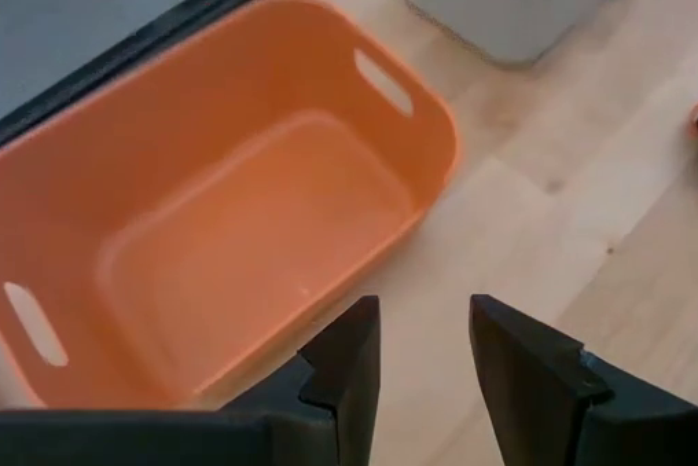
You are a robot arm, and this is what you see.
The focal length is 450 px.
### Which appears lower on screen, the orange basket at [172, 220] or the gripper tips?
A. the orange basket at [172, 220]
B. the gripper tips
B

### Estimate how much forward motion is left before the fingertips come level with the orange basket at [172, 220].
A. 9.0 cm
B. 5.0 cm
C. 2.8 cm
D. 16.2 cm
D

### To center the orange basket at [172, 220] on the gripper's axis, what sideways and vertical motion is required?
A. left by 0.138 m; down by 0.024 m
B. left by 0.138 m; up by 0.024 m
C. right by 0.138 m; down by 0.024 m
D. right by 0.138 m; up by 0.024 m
A

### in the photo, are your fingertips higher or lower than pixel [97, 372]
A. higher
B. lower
A

